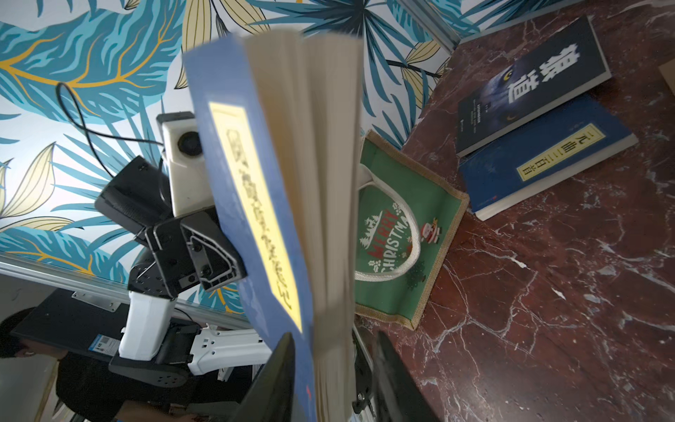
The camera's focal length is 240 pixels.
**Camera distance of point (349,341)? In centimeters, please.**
11.3

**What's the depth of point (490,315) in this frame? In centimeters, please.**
33.7

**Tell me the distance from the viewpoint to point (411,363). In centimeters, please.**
41.3

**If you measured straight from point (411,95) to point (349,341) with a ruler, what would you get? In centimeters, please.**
75.1

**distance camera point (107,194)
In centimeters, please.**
23.3

